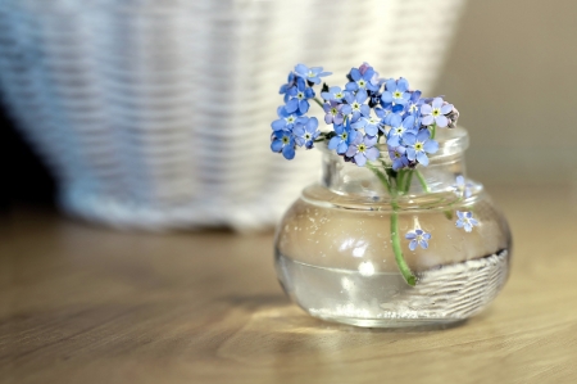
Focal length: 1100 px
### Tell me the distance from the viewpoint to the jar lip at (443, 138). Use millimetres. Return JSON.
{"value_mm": 303}

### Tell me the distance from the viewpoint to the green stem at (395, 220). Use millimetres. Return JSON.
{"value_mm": 277}

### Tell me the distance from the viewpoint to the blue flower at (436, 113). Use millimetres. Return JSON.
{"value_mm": 268}

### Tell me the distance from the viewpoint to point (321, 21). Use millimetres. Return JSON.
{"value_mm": 361}

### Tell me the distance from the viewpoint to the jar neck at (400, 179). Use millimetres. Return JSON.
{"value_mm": 280}

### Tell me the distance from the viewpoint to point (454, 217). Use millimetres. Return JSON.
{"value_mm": 281}

